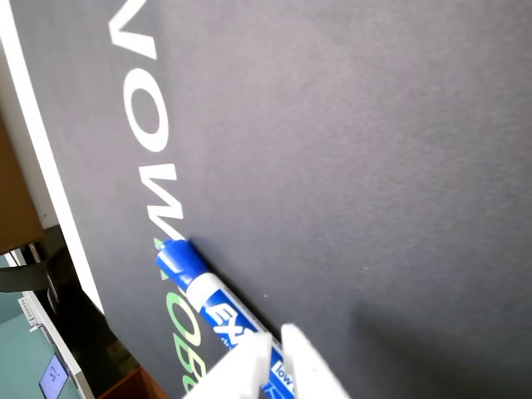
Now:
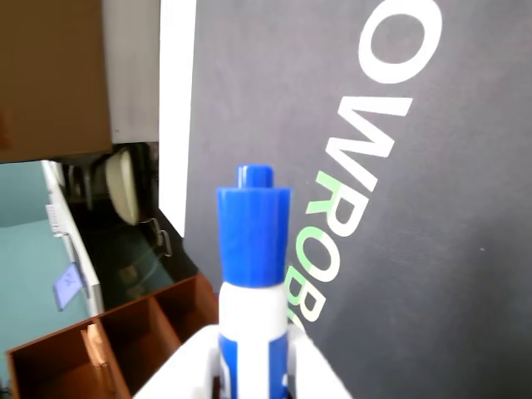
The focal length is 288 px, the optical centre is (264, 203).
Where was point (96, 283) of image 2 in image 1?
[78, 370]
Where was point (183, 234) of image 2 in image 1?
[103, 312]
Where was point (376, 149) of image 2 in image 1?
[175, 212]
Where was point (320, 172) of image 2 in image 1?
[154, 239]
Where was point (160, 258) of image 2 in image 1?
hidden
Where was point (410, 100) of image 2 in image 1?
[172, 165]
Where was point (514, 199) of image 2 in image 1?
[264, 245]
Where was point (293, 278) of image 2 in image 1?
[180, 346]
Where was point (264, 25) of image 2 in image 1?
[74, 110]
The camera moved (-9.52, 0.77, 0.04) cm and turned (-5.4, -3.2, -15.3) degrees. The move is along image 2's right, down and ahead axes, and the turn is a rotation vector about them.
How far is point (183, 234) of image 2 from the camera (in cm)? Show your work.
Same point in image 1: (103, 312)
Lens distortion: small
Corrected for the turn = (103, 312) rotated by (5.4, 3.2, 15.3) degrees = (109, 238)
Shift in x = 109 - 183 = -74 px
Pixels from centre = 109 - 264 = -155 px
Depth = (focal length * move right - pixels from centre * move ahead) / shift = (288 * (-9.52) - (-155) * 0.04) / (-74) = (-2741.76 - (-6.2)) / (-74) = -2735.56 / (-74) = 37.0 cm
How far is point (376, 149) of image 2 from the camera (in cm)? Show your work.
Same point in image 1: (175, 212)
Lens distortion: small
Corrected for the turn = (175, 212) rotated by (5.4, 3.2, 15.3) degrees = (196, 164)
Shift in x = 196 - 376 = -180 px
Pixels from centre = 196 - 264 = -68 px
Depth = (focal length * move right - pixels from centre * move ahead) / shift = (288 * (-9.52) - (-68) * 0.04) / (-180) = (-2741.76 - (-2.72)) / (-180) = -2739.04 / (-180) = 15.2 cm
